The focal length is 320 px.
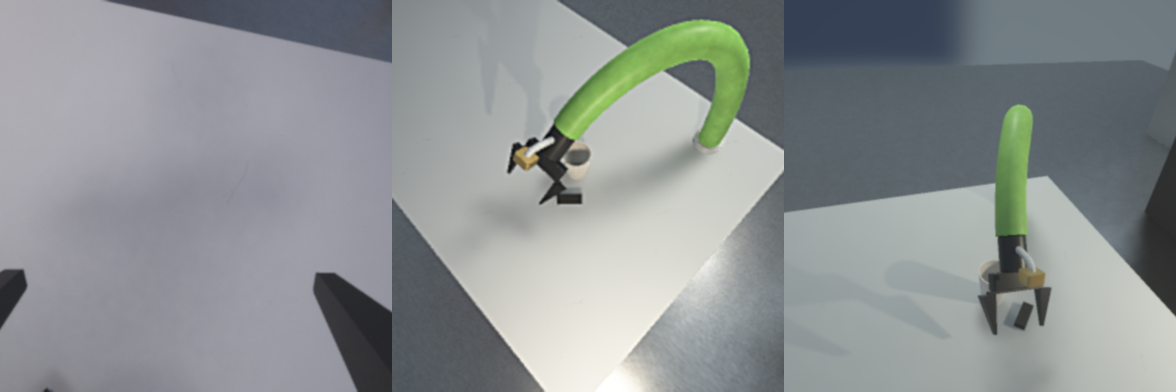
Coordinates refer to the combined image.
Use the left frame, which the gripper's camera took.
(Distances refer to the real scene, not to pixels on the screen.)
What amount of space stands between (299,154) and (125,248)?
16.8cm

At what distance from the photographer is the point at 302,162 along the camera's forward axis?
27.5 centimetres

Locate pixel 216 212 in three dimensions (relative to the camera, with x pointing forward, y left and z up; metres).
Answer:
(0.240, -0.015, -0.012)

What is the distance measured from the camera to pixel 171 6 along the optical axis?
1.23m

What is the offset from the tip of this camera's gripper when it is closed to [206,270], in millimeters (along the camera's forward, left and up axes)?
(107, -17, -22)

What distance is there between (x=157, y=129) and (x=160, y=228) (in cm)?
8.2

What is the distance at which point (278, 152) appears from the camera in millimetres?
273

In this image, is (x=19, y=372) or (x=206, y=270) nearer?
(x=19, y=372)

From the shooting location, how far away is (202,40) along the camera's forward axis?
0.991ft

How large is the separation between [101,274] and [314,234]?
6.45 inches

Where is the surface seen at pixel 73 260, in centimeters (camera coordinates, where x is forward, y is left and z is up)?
(20.5, 8.1, -4.2)

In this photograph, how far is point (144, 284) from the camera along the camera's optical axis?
20.9cm

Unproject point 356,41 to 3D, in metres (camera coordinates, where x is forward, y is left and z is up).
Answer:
(1.389, -0.694, 0.669)

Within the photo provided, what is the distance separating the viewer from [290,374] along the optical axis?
210mm

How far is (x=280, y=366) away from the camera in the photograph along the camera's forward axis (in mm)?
210

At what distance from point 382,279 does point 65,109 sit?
0.28m

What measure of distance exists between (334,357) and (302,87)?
0.765 feet

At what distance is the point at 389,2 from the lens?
1550 millimetres

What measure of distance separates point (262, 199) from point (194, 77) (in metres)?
0.13

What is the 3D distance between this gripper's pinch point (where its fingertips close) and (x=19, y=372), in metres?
0.13

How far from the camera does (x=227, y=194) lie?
0.25m
